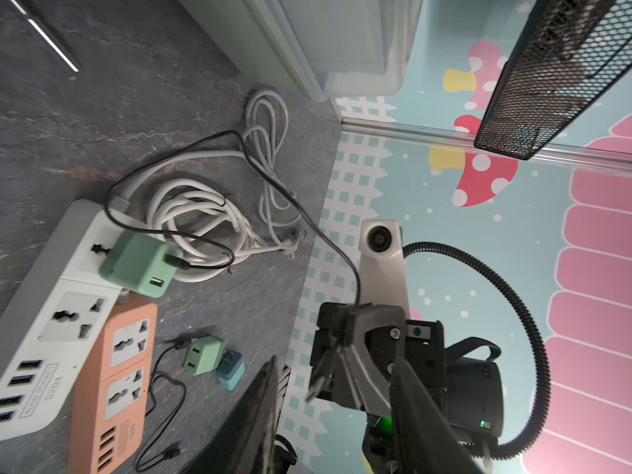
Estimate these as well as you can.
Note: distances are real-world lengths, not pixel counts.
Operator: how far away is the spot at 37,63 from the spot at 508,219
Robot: 85.6 centimeters
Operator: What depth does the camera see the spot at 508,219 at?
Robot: 67.3 centimeters from the camera.
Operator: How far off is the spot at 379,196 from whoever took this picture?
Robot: I'd say 79.9 centimeters.
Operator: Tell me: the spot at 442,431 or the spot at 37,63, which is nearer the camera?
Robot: The closer one is the spot at 442,431.
